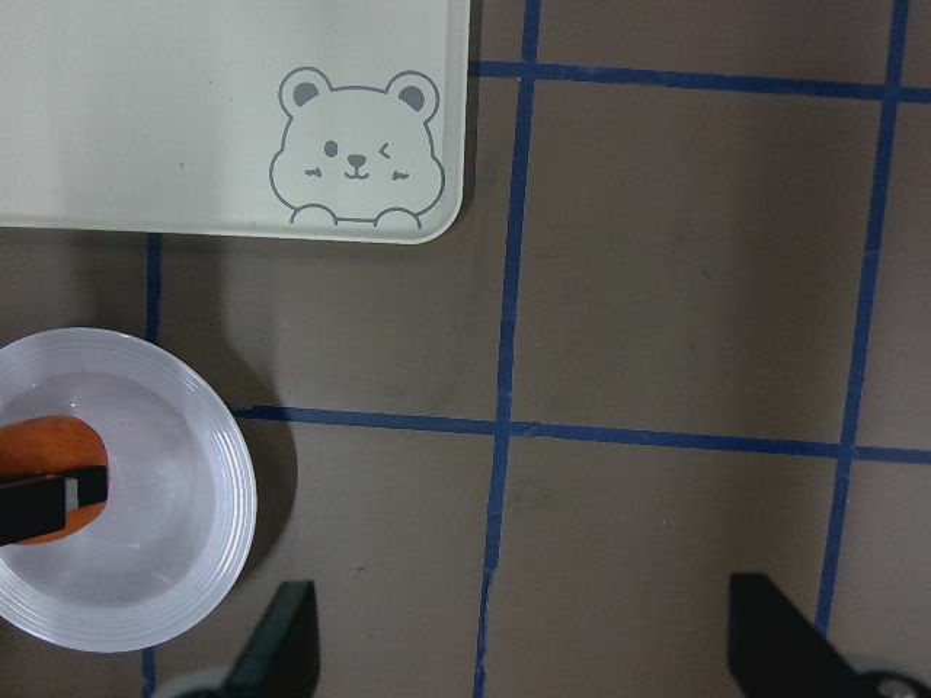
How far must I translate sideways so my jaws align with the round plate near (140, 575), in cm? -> left 24.1 cm
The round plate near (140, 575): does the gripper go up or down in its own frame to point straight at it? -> down
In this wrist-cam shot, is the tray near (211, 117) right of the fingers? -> no
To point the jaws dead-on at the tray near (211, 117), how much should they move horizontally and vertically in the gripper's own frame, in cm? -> left 18.1 cm, up 17.7 cm
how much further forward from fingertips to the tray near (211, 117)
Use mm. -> approx. 304 mm
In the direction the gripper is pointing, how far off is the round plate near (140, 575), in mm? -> approx. 296 mm
